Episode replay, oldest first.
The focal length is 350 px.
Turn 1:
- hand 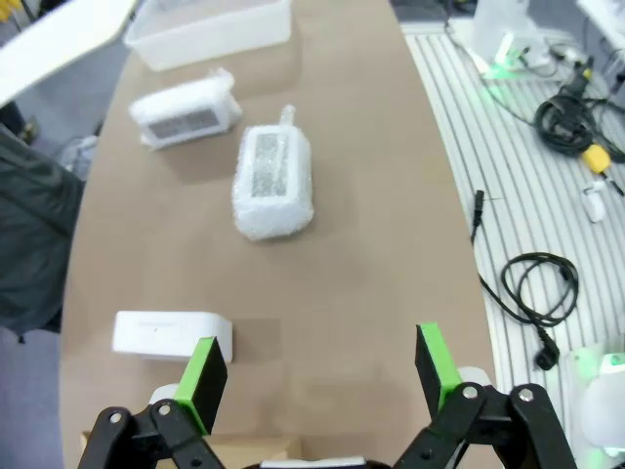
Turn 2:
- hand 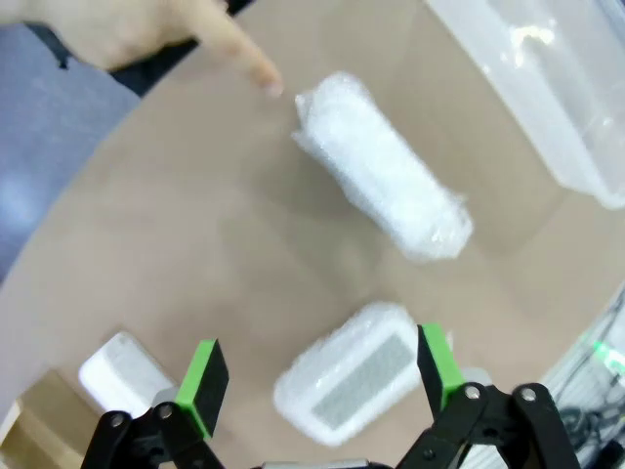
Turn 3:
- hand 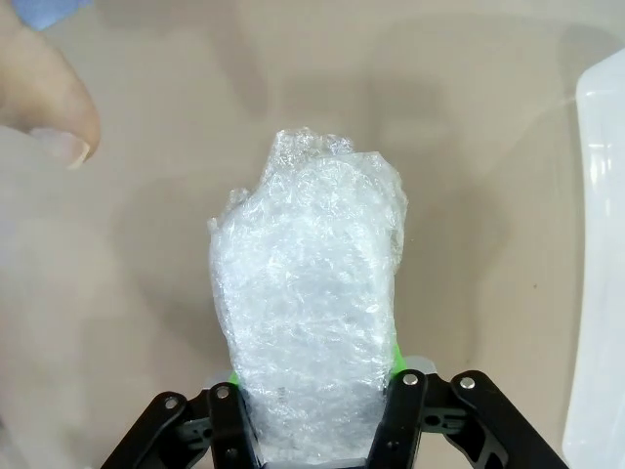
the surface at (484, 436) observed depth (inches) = 3.2
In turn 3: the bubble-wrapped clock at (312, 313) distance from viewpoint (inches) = 4.0
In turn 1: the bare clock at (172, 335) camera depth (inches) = 13.4
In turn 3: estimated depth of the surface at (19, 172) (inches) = 6.5
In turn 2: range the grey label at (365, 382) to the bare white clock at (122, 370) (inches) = 9.5
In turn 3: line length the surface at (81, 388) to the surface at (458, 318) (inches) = 9.8
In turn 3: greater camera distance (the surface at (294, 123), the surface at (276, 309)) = surface at (294, 123)
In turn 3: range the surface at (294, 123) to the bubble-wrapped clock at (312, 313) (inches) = 4.0
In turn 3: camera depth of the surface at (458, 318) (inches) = 7.3
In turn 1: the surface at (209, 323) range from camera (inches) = 13.6
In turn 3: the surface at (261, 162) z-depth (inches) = 6.6
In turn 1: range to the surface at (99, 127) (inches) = 73.7
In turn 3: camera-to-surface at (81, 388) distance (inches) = 7.6
